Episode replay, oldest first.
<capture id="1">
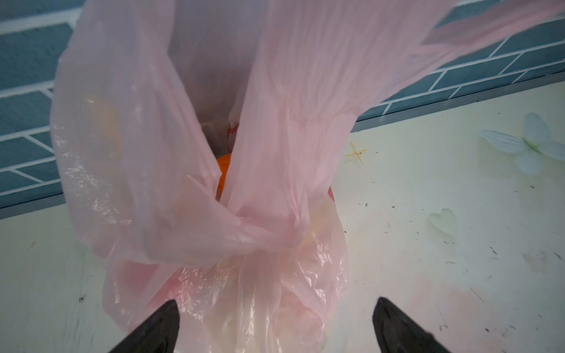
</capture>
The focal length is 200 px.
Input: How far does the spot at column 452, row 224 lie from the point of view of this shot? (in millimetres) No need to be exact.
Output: 253
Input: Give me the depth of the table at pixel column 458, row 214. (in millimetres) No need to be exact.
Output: 257
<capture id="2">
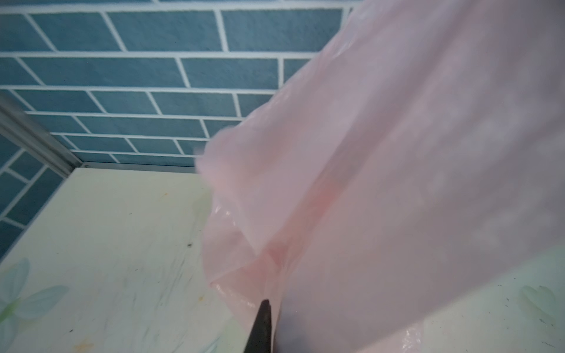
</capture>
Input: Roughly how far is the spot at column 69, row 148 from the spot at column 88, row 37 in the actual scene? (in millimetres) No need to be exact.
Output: 265
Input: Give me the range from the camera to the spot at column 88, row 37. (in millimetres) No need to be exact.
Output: 229
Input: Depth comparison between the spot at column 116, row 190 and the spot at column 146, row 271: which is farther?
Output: spot at column 116, row 190
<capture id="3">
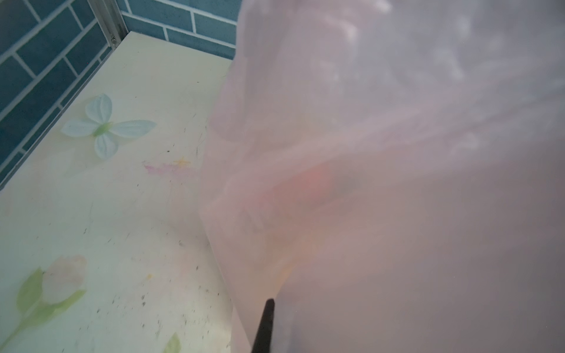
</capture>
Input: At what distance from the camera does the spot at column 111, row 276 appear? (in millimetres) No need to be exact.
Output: 224
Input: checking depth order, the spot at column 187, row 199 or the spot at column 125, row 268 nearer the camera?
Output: spot at column 125, row 268
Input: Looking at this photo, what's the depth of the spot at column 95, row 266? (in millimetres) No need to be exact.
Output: 226
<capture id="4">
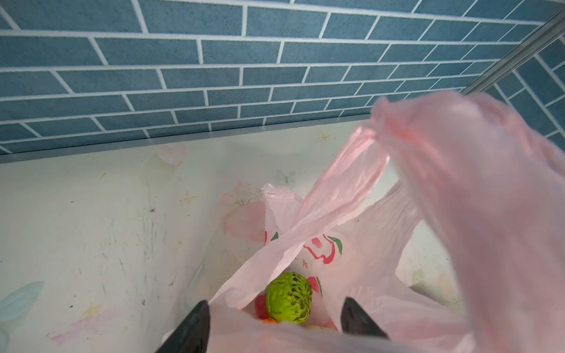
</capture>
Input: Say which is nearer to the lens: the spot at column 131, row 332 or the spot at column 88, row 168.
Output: spot at column 131, row 332
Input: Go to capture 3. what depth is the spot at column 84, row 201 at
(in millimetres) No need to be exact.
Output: 252
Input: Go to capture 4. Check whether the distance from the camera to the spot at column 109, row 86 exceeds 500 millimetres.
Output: Nope.
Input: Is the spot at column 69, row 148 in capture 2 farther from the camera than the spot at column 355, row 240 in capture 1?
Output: Yep.
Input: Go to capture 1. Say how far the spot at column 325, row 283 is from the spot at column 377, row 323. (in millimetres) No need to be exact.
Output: 149
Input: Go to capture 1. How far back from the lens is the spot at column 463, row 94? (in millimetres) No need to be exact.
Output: 344
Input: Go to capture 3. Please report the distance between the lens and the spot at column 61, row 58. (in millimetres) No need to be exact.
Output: 336
